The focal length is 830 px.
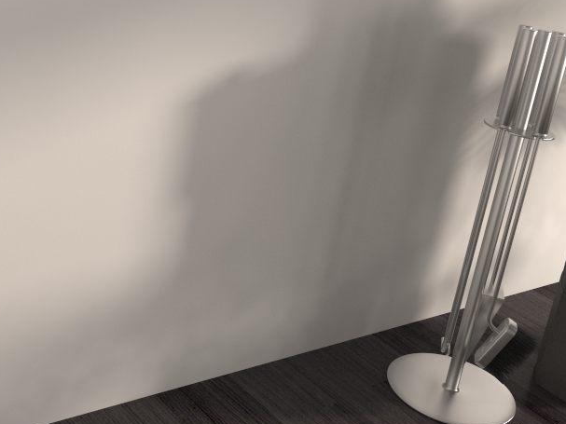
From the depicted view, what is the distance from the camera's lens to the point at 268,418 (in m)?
2.28

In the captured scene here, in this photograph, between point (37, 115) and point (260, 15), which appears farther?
point (260, 15)

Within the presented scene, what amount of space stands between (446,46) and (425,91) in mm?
156

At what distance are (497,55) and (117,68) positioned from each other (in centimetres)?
141

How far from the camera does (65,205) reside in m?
1.88

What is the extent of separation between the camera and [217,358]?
2399 millimetres

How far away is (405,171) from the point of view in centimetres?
263

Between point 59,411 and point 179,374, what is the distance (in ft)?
1.15

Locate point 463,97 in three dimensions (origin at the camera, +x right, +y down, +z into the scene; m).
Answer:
(0.59, -0.38, 2.68)

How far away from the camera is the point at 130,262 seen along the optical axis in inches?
81.4

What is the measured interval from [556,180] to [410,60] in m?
1.13

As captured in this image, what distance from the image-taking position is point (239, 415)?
228 cm

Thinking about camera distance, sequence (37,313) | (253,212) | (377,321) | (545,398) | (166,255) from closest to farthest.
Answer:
1. (37,313)
2. (166,255)
3. (253,212)
4. (545,398)
5. (377,321)

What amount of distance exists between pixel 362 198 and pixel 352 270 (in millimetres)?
251

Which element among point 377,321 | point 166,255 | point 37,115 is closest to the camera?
point 37,115

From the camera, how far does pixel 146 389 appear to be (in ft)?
7.44

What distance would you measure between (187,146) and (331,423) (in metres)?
0.87

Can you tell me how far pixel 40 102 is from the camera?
5.73 feet

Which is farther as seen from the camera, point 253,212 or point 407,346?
point 407,346

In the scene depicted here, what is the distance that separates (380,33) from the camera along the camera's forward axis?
232 cm

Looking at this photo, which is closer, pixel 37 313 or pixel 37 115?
pixel 37 115

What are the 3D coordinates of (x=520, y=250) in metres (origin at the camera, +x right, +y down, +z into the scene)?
(0.94, 0.15, 3.29)

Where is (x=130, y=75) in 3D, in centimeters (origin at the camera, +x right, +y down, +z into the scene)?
(-35, -31, 186)
